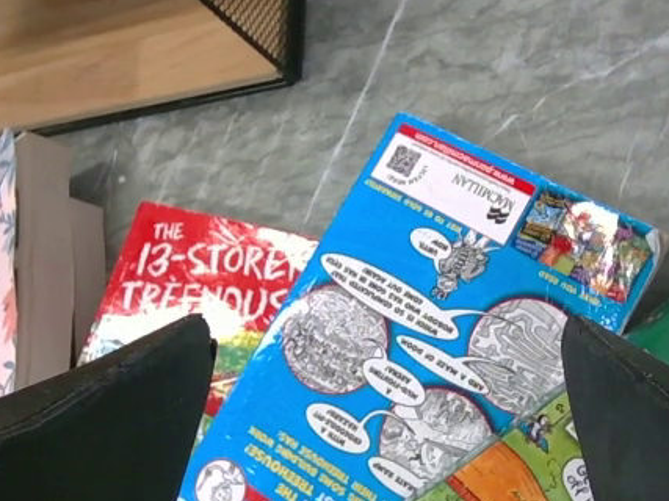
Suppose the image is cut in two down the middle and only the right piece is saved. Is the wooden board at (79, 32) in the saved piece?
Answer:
No.
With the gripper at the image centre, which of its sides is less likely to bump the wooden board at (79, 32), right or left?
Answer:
Right.
